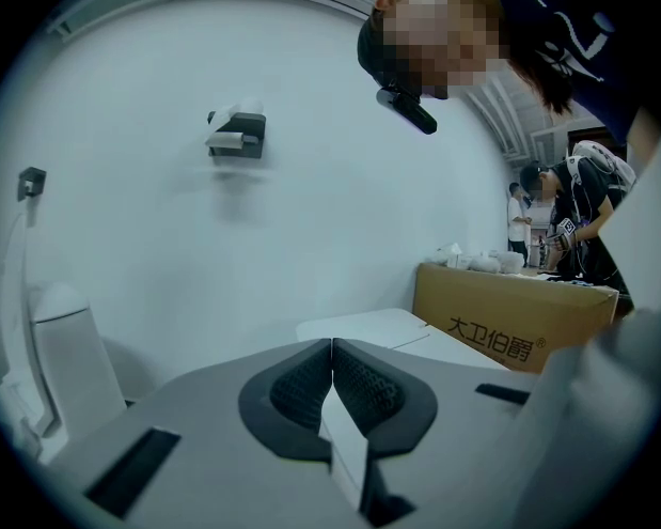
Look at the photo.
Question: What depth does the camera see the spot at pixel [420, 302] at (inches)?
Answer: 29.8in.

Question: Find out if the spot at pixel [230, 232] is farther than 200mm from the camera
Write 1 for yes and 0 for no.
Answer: 1

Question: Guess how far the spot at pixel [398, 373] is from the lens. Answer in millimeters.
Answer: Close to 64mm.

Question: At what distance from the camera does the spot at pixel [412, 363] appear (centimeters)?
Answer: About 7.0cm.

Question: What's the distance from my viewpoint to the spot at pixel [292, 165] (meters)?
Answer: Looks like 0.494m.

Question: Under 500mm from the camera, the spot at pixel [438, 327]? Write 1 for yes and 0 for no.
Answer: 0

